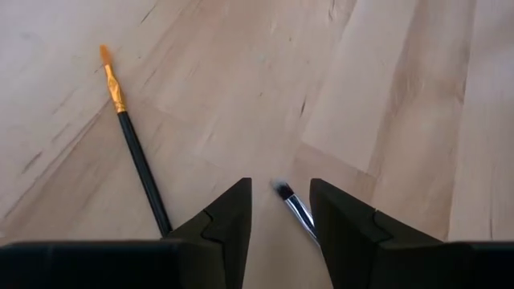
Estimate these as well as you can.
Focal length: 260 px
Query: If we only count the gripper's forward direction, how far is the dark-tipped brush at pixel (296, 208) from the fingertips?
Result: Something like 0.9 cm.
